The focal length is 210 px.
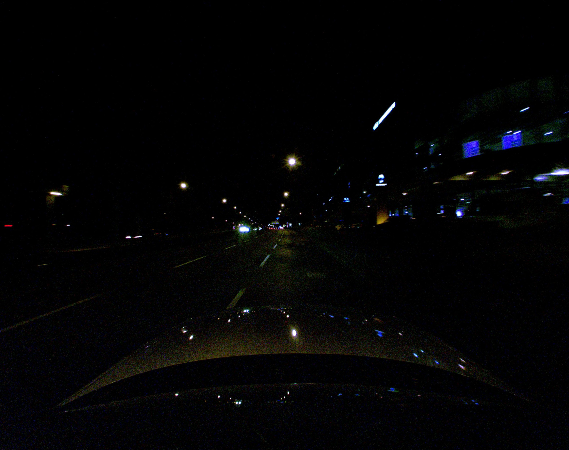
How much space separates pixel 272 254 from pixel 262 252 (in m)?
1.02

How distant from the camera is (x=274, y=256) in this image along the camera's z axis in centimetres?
1054

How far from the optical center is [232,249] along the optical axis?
1378 centimetres

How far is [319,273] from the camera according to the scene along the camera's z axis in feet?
21.9

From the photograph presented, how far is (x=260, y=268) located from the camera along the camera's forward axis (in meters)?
7.62

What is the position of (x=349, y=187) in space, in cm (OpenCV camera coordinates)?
(628, -366, 2191)

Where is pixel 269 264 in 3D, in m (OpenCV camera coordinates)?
(-0.74, 1.56, 8.20)

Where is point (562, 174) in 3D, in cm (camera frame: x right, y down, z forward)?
(2884, -516, 2241)

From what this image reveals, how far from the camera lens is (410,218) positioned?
69.0ft

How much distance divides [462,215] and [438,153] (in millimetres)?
9151

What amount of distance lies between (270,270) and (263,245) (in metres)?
8.97

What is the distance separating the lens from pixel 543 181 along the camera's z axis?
25.9 m

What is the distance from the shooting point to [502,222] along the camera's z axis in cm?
1007

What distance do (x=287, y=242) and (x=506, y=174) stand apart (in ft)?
76.9

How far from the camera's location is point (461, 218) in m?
11.4

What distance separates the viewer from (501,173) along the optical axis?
21498mm

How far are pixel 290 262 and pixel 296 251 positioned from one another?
349 cm
